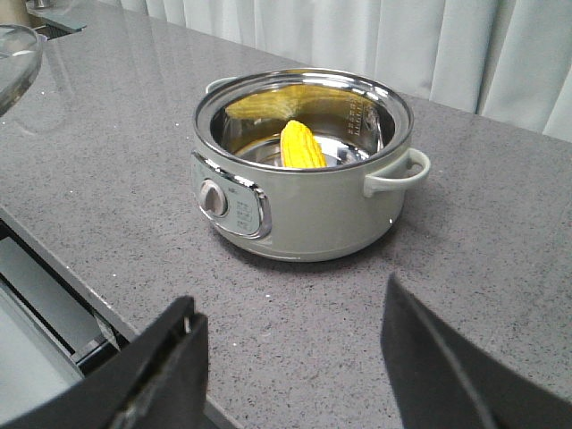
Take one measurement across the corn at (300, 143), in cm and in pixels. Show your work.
True size ≈ 4.5 cm
Opposite edges: (281, 143), (317, 143)
Size in the image = 317 − 281 = 36 px
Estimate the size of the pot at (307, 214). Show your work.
True size ≈ 23.6 cm
Opposite edges: (192, 165), (430, 165)
Size in the image = 430 − 192 = 238 px
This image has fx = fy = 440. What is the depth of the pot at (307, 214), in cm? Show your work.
Depth = focal length × true size ÷ size in the image = 440 × 23.6 ÷ 238 = 43.6 cm
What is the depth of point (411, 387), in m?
0.09
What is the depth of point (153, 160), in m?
0.66
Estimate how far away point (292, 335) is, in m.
0.41
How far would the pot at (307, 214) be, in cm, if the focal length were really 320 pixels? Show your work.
Depth = focal length × true size ÷ size in the image = 320 × 23.6 ÷ 238 = 31.7 cm
